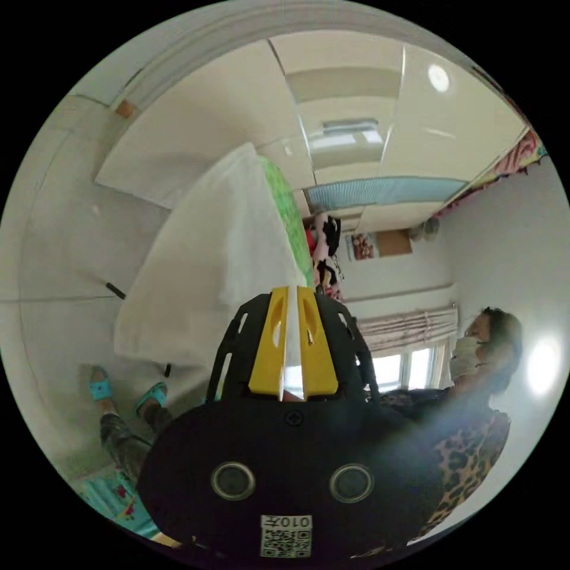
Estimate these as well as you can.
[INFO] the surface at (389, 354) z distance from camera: 2.10 metres
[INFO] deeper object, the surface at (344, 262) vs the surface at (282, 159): the surface at (344, 262)
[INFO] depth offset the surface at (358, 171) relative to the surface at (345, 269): -1.67 metres
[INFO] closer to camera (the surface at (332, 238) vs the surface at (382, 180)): the surface at (382, 180)
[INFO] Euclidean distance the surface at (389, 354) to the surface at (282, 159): 2.65 metres
